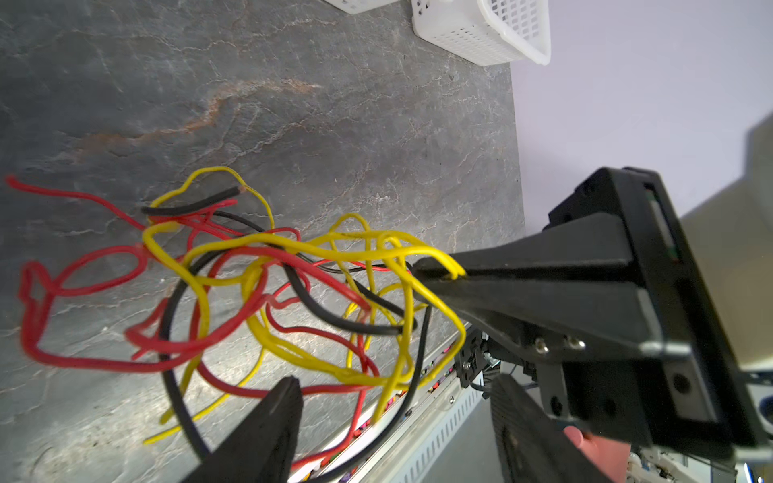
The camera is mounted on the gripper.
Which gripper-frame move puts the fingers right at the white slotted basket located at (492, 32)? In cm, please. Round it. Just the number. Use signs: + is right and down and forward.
[12, -14, 31]
